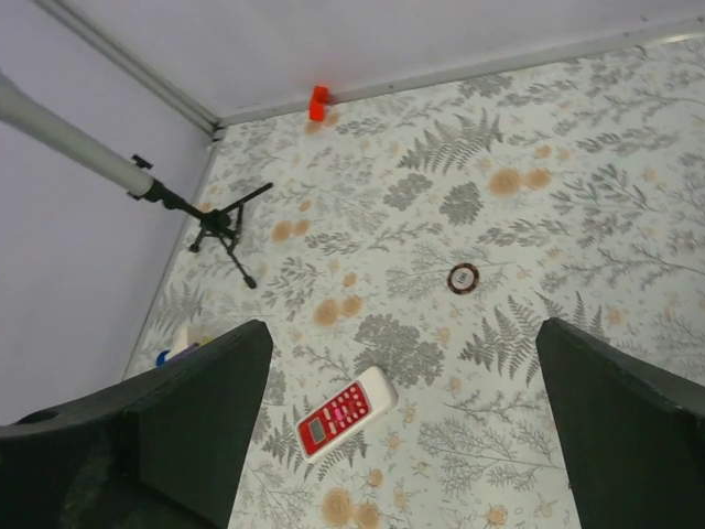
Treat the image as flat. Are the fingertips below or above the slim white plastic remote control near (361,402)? above
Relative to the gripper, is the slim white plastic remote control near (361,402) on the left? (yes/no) yes
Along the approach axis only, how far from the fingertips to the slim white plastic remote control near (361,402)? 152 mm
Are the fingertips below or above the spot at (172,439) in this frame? above
